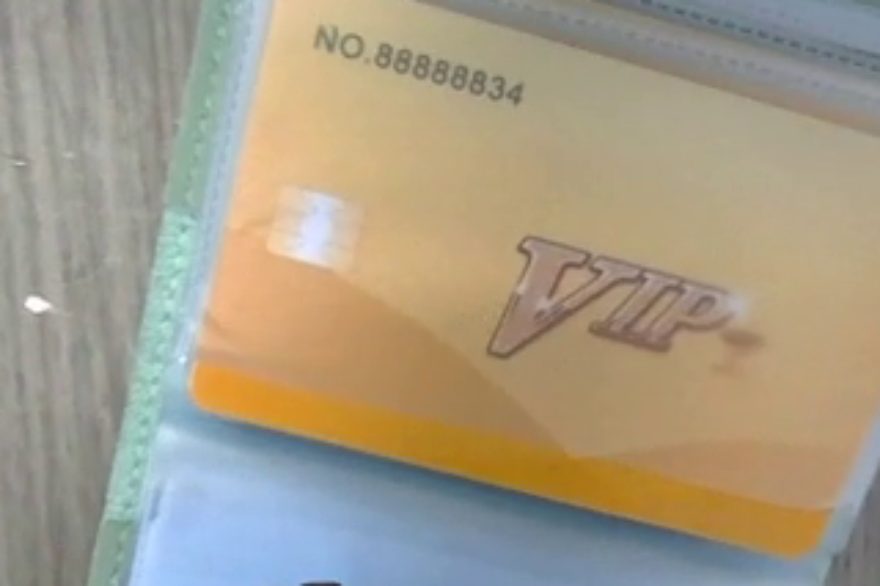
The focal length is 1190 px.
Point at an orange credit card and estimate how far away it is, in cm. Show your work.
Location: (584, 265)
Endpoints: (518, 487), (634, 60)
Apparent size = sqrt((634 - 518)**2 + (487 - 60)**2) = 442 px
True size ~ 5.3 cm
Depth = focal length * true size / apparent size = 1190 * 5.3 / 442 = 14.3 cm
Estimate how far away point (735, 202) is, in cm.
14.1
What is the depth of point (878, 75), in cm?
14.2
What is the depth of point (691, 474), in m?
0.153
